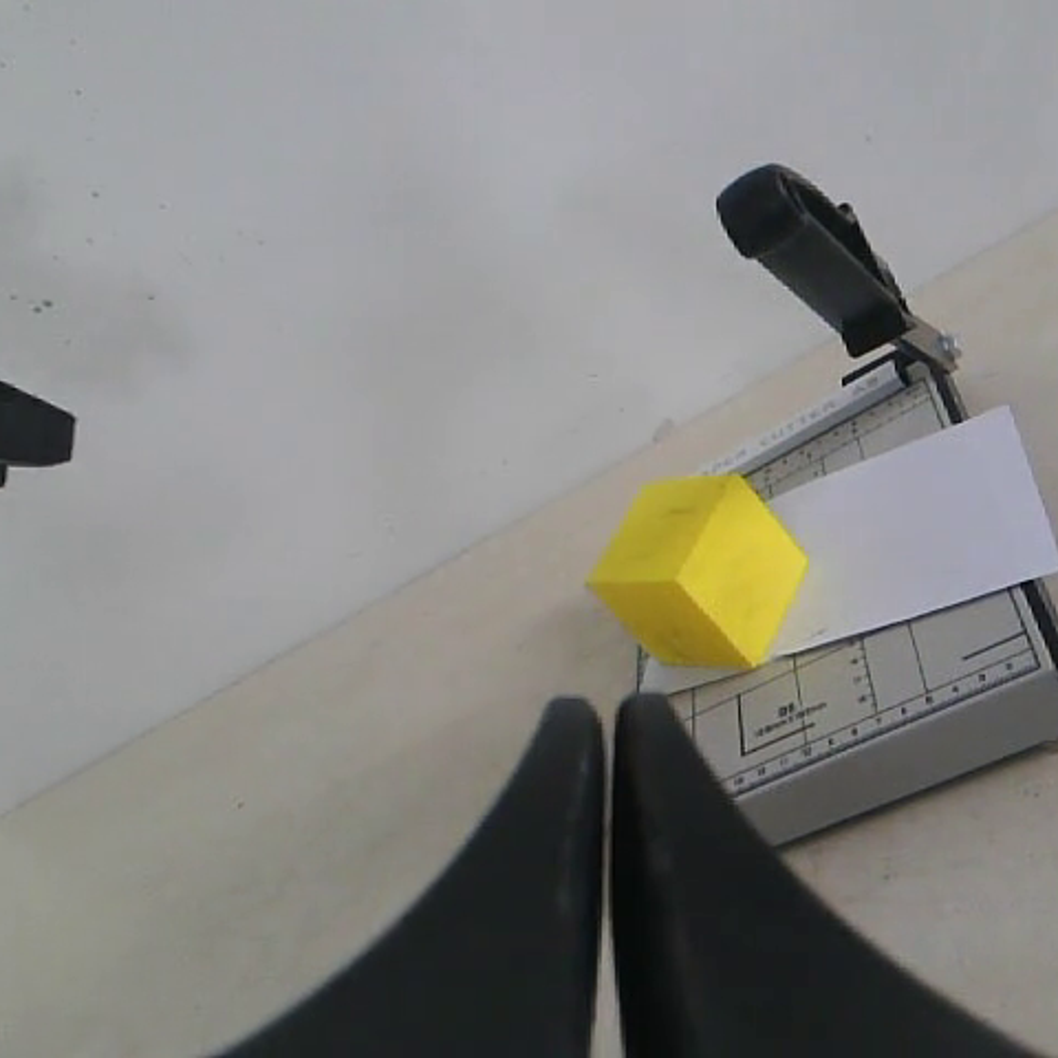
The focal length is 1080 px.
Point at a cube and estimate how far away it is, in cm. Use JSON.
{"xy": [702, 571], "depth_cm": 44.2}
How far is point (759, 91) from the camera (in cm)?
61.2
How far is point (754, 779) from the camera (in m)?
0.417
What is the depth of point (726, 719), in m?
0.451
